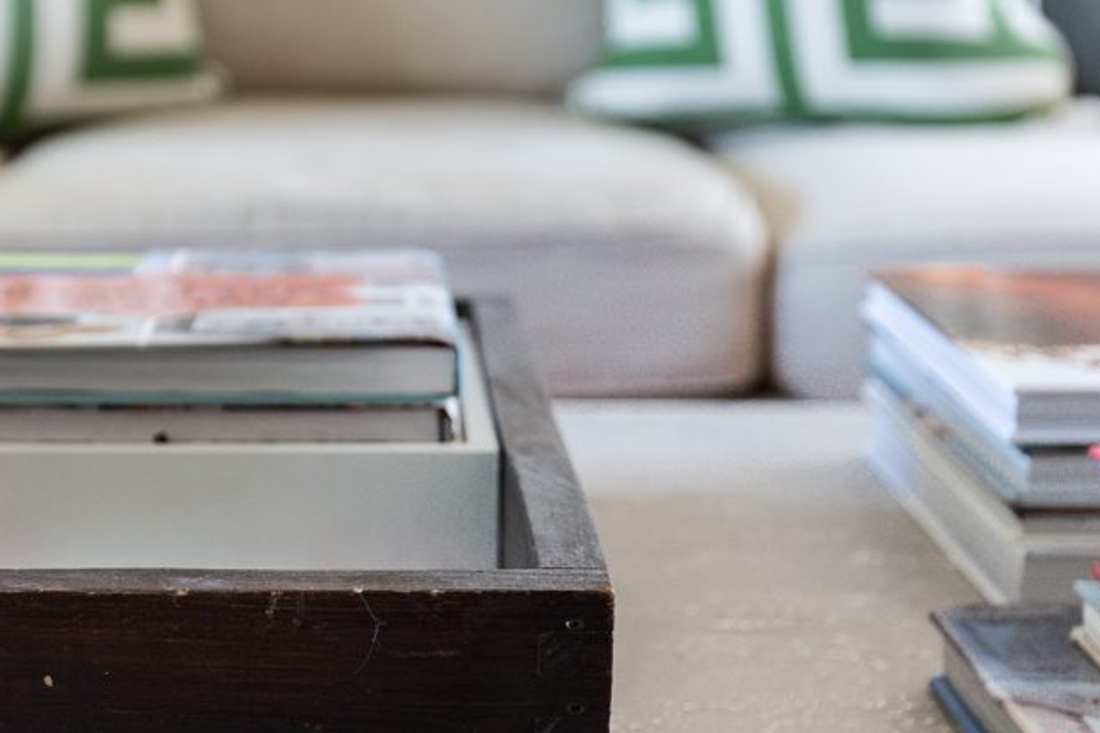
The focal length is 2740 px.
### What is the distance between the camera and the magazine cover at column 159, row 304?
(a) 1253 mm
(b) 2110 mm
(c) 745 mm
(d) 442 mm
a

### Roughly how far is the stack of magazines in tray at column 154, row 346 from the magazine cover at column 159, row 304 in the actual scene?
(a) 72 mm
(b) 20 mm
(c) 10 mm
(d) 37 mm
a

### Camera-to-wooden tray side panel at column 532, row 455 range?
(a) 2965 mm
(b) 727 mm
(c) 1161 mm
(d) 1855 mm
c

